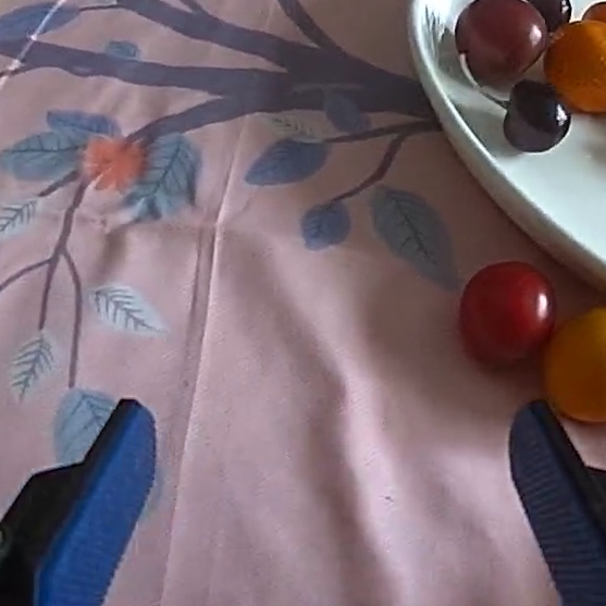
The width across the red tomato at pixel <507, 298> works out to 1 in.
